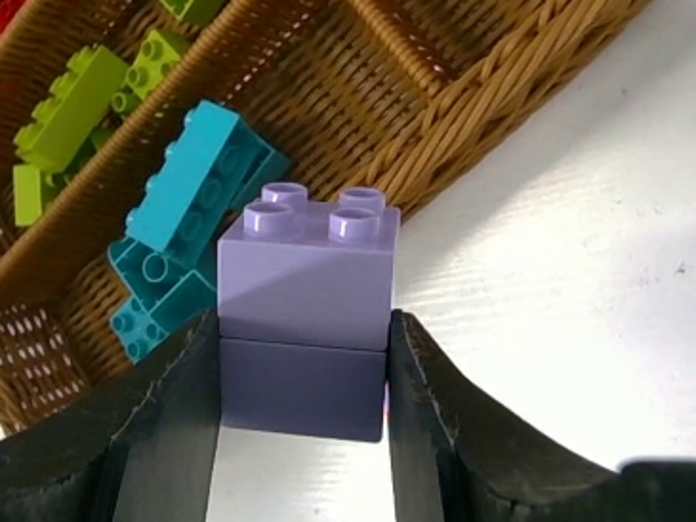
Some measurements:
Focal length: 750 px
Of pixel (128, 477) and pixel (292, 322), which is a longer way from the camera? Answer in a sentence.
The more distant is pixel (292, 322).
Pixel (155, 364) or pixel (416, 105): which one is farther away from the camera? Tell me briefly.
Looks like pixel (416, 105).
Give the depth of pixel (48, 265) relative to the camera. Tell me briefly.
Depth: 38.2 centimetres.
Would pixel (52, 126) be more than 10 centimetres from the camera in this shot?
Yes.
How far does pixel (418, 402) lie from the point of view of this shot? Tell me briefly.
9.8 centimetres.
